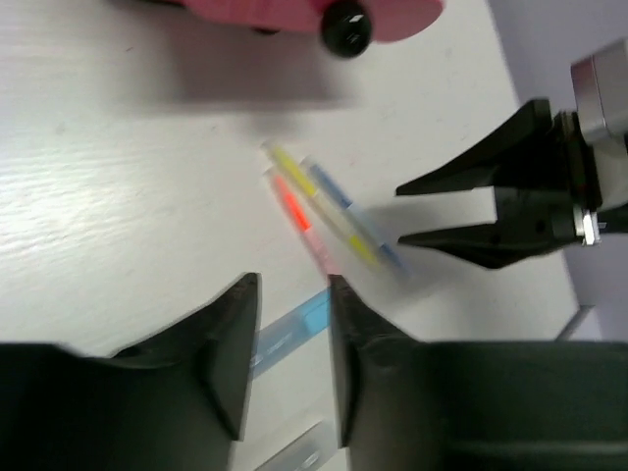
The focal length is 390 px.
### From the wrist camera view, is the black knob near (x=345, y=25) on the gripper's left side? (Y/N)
N

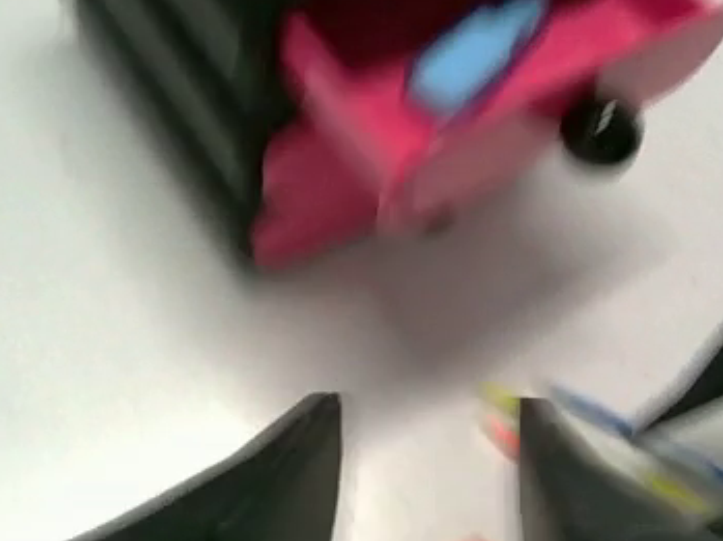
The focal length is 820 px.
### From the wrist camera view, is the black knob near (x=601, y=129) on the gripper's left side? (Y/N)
N

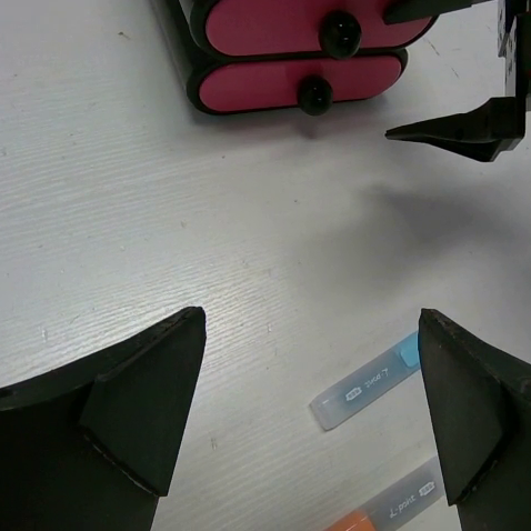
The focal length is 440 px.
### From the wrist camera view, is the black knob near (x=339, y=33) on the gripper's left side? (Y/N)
N

